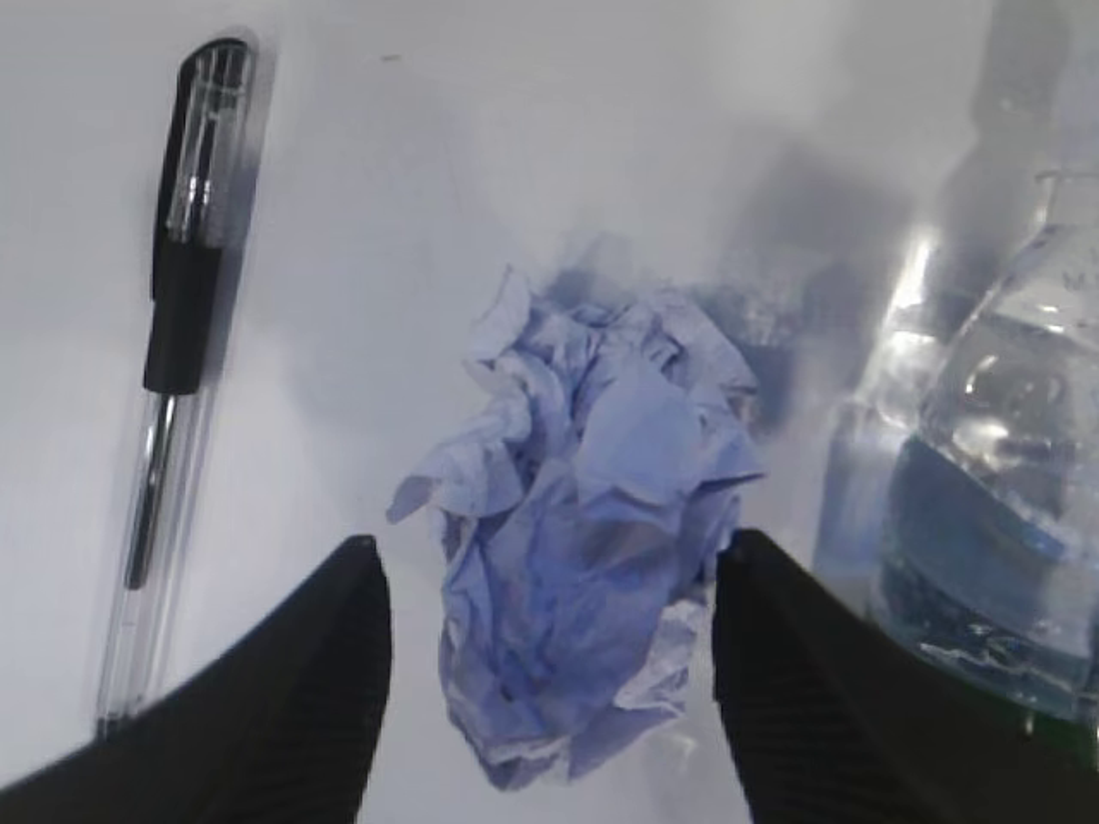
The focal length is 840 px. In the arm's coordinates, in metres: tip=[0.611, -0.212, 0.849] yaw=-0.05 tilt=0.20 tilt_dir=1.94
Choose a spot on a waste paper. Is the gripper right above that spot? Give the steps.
Waste paper: at (593, 515)
Going straight down, the gripper lands at: (546, 544)
Error right in the image ≈ 0.007 m
Error up in the image ≈ 0.004 m
Image right, in the arm's axes = (cos(yaw), sin(yaw)) = (cos(-0.05), sin(-0.05)) = (0.999, -0.050)
Image up, in the arm's axes = (-sin(yaw), cos(yaw)) = (0.050, 0.999)
Move = error right × image right + error up × image up = 0.007 × (0.999, -0.050) + 0.004 × (0.050, 0.999) = (0.007, 0.004) m
Target = tip + move = (0.611, -0.212) + (0.007, 0.004) = (0.618, -0.208) m
Distance to move = √(0.007² + 0.004²) = 0.008 m
Lined up (within 0.02 m)? 0.008 < 0.02, so yes
